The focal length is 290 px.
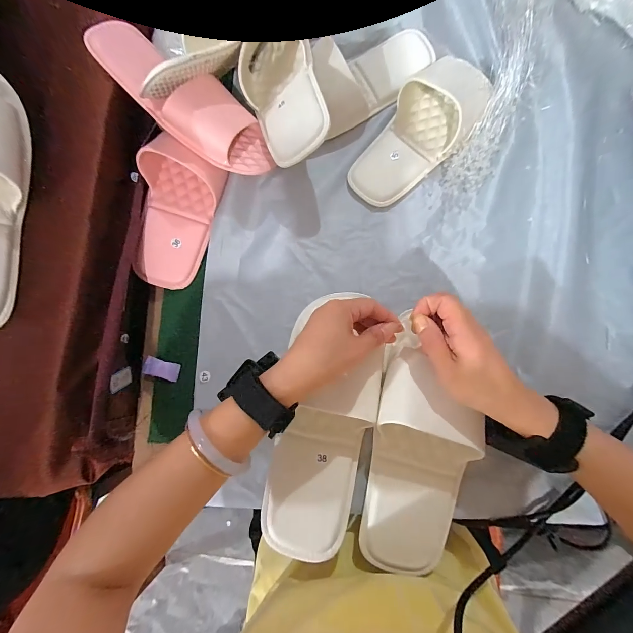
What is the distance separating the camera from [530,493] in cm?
30.5

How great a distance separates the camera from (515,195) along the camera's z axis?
35.5 cm

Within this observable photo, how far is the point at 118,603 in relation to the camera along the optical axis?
0.603ft

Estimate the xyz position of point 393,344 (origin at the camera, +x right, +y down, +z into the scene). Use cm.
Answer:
(8.9, 3.3, 33.1)

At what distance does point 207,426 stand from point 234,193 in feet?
0.97

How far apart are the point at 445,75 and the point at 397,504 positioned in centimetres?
52.2

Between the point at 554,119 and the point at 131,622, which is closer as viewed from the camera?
the point at 554,119

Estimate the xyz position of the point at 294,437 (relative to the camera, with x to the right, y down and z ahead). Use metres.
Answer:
(-0.024, 0.131, 0.311)

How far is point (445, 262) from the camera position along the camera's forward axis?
13.77 inches

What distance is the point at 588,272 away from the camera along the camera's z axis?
33.0 centimetres

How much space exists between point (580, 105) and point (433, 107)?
0.598ft

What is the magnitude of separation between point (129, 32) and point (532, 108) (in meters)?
0.50

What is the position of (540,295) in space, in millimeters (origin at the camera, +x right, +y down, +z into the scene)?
(253, -24, 325)

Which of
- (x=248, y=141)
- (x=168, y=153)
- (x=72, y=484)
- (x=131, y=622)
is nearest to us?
(x=72, y=484)

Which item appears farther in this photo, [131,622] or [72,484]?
[131,622]

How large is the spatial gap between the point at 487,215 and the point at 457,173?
65 millimetres

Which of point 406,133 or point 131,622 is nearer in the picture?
point 406,133

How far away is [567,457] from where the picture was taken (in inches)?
8.95

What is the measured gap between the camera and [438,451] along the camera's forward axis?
302mm

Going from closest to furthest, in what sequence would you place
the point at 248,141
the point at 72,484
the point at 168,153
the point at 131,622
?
the point at 72,484 < the point at 168,153 < the point at 248,141 < the point at 131,622

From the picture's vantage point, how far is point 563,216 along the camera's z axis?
1.108 feet

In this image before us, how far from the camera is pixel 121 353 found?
343mm
